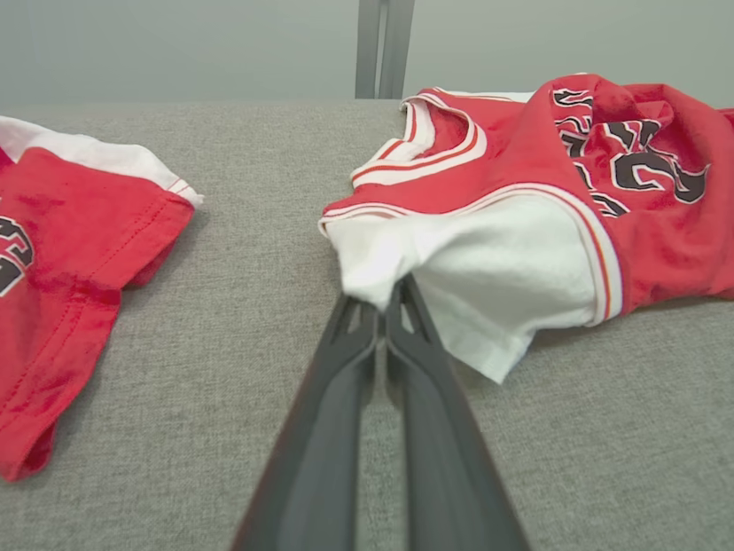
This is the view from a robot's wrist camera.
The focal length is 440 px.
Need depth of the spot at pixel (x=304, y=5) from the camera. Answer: That's 59.0 centimeters.
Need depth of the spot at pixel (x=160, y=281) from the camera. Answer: That's 19.7 centimeters.
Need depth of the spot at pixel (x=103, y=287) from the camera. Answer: That's 17.3 centimeters.
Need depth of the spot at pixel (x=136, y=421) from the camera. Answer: That's 15.4 centimeters.
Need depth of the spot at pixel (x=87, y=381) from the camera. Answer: That's 16.2 centimeters.
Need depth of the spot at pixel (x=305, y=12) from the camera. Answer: That's 59.6 centimeters.
